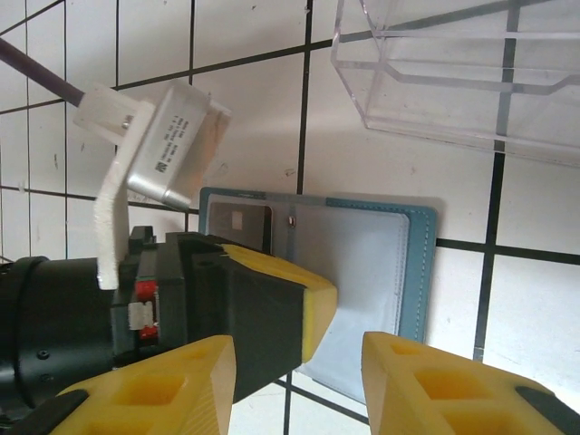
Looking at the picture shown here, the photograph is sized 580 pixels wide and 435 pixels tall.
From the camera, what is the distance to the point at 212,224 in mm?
249

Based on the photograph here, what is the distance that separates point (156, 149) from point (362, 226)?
10.8 cm

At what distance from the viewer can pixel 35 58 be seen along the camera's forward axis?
0.410 m

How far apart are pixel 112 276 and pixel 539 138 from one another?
0.171m

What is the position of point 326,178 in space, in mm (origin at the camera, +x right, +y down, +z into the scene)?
(20, -23, 197)

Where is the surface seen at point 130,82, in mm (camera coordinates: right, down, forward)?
(-134, -117, 301)

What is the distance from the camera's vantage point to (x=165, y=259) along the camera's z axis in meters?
0.134

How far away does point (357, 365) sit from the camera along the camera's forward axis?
19.0 cm

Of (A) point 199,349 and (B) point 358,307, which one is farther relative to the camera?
(B) point 358,307

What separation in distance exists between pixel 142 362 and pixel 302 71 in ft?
0.579

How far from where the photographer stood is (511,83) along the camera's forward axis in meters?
0.144

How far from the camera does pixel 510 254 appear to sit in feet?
0.486

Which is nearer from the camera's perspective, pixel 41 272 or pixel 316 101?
pixel 41 272

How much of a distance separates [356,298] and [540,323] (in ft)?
0.263

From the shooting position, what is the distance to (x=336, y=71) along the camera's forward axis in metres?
0.186

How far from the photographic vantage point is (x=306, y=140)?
203mm

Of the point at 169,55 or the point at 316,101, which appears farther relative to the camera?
the point at 169,55

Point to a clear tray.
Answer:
[436, 82]
